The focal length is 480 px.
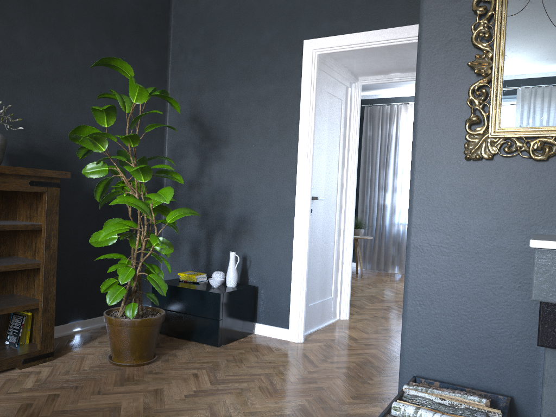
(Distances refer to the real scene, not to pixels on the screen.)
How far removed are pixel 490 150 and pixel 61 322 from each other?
3.07 m

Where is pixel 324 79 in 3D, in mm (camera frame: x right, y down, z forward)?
(383, -1118, 3924)

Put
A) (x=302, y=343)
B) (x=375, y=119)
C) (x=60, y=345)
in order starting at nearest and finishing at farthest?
(x=60, y=345)
(x=302, y=343)
(x=375, y=119)

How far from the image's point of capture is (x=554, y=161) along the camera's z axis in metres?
1.85

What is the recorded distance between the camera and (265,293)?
3.82m

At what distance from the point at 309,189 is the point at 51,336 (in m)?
1.99

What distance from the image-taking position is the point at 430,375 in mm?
2080

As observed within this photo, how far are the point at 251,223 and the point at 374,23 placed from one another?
5.74ft

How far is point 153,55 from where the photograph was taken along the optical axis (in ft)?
13.6

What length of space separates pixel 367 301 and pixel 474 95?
12.3 feet

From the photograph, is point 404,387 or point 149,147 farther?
point 149,147

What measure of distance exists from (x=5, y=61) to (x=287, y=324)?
8.67 feet

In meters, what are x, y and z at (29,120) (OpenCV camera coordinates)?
(-1.65, -0.64, 3.21)

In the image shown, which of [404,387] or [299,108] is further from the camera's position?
[299,108]

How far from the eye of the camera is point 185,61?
423 cm

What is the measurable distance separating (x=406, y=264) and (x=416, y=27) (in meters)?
1.85

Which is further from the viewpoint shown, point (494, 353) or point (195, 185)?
point (195, 185)

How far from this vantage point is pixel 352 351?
349 cm

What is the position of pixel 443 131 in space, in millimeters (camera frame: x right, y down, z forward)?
(709, -361, 2057)

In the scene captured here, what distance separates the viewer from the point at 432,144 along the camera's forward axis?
208 centimetres

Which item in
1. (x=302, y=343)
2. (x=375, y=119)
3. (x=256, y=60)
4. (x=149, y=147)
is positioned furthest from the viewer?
(x=375, y=119)

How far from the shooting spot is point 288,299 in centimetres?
372

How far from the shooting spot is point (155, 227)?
2905 mm
